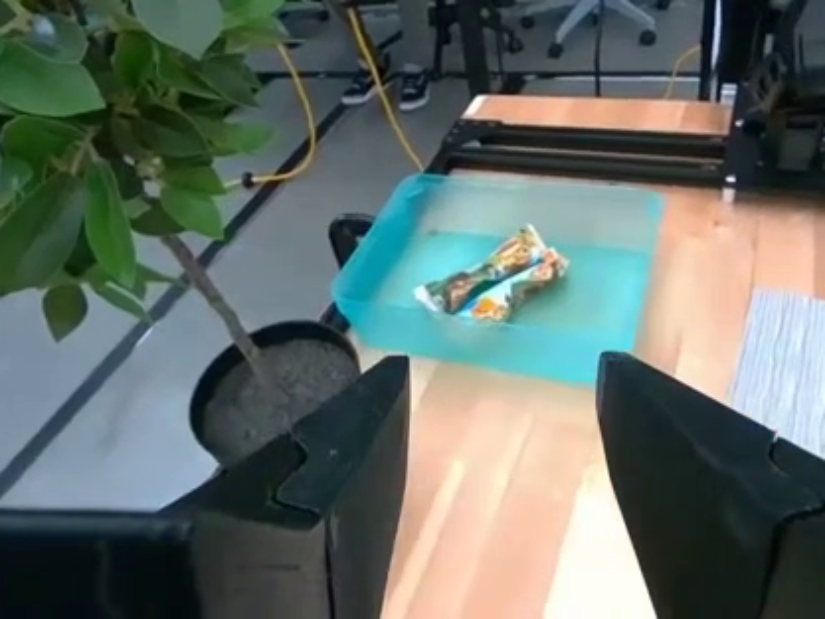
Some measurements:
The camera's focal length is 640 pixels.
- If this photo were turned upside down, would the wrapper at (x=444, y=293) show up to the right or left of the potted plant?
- left
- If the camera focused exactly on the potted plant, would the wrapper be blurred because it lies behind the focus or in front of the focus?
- behind the focus
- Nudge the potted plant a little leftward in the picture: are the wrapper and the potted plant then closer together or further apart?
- further apart
